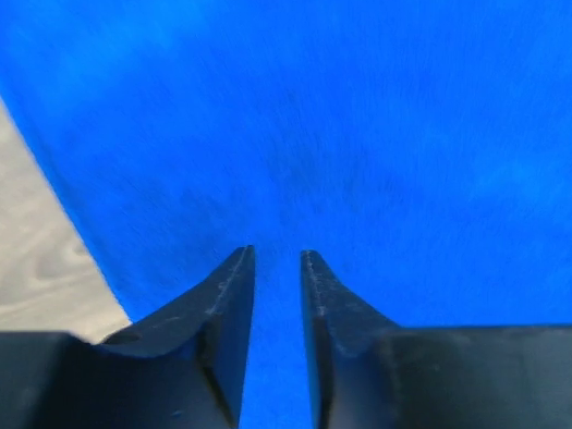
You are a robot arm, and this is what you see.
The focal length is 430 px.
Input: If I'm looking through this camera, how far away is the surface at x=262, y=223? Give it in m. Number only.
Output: 0.191
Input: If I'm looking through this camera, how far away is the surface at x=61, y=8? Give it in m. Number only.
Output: 0.159
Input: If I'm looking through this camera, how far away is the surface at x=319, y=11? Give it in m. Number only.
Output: 0.161
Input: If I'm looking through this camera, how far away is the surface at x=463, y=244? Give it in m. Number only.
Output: 0.197
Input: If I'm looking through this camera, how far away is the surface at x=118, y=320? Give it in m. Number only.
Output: 0.207
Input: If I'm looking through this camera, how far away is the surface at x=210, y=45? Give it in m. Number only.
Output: 0.164
